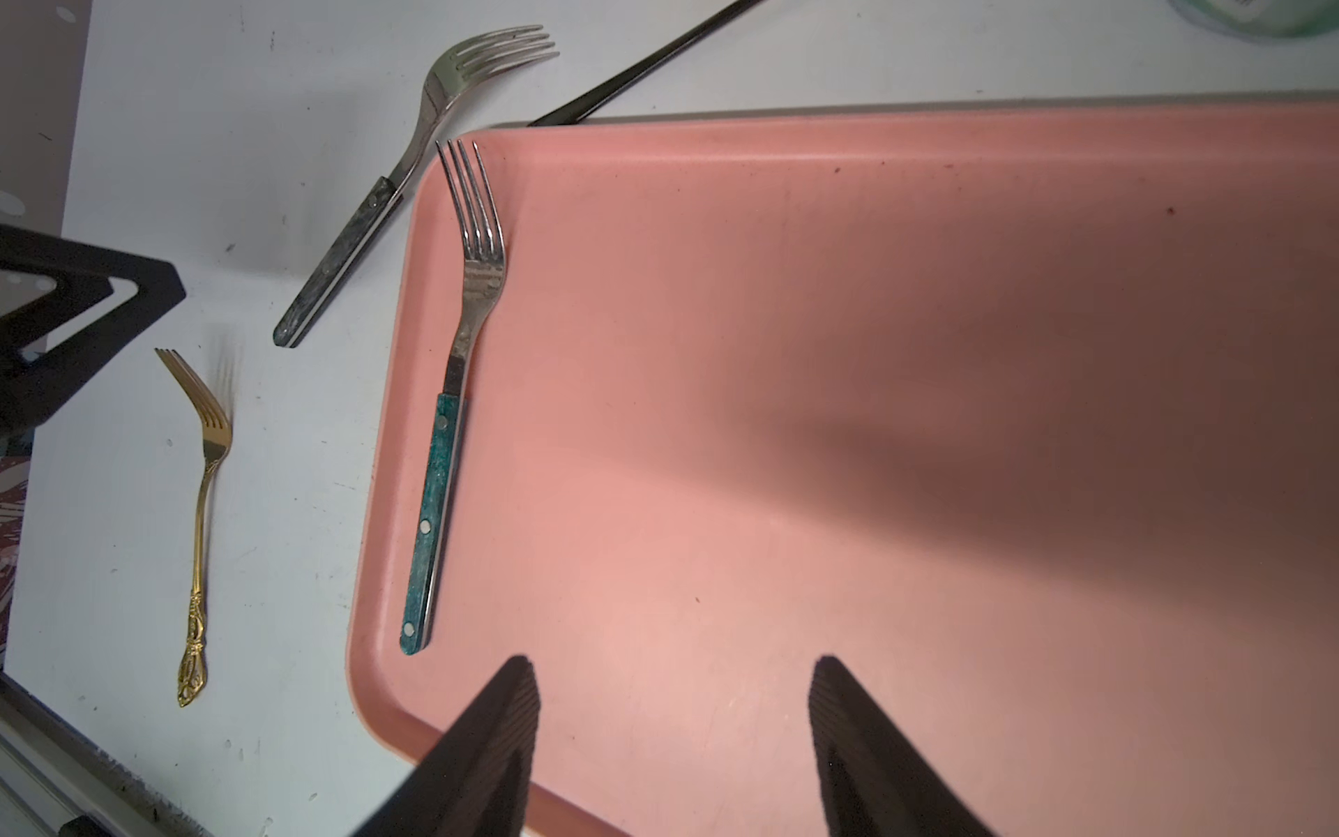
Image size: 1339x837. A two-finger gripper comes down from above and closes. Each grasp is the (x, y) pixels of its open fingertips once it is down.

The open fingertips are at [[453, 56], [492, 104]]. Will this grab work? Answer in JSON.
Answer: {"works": false, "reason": "off_balance"}

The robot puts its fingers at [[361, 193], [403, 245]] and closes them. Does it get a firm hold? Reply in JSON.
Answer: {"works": true}

